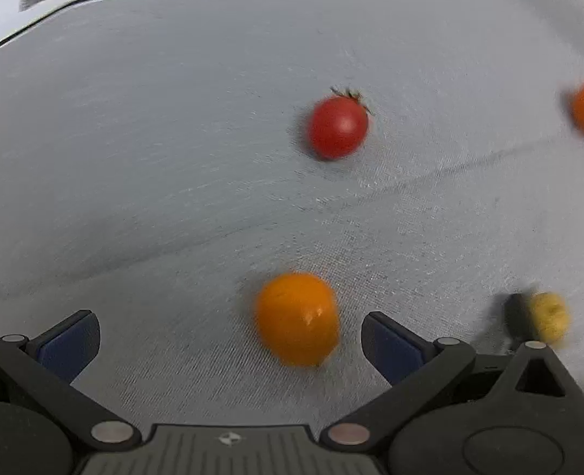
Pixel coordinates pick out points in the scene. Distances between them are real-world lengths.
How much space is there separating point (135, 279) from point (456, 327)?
0.155 meters

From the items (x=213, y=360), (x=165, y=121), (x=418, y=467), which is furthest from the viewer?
(x=165, y=121)

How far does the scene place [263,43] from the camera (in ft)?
0.726

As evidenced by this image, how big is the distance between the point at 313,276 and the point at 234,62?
0.135m

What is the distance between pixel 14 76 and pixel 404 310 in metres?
0.286

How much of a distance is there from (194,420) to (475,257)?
15.4 centimetres

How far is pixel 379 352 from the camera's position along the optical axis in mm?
131

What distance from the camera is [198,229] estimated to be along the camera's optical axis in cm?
18.9

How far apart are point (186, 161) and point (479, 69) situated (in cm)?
18.9

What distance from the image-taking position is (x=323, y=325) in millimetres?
158

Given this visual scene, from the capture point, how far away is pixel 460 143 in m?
0.205

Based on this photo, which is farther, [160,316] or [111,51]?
[111,51]

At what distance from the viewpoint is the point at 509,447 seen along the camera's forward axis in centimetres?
5.5

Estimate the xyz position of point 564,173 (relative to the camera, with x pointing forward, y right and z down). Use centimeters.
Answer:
(20.4, 16.9, -3.5)

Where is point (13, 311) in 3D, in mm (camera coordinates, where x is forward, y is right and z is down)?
(173, -145, 42)

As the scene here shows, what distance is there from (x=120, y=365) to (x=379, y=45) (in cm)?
22.8

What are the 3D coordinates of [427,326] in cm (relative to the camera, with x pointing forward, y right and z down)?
(17.8, 6.4, 4.1)

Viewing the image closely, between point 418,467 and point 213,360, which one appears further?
point 213,360

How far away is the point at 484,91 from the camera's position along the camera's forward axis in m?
0.216

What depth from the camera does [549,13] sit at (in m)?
0.237

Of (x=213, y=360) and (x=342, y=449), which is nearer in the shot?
(x=342, y=449)

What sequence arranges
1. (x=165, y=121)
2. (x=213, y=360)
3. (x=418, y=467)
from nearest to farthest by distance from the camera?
(x=418, y=467) < (x=213, y=360) < (x=165, y=121)

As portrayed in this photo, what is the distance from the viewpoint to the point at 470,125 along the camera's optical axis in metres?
0.209
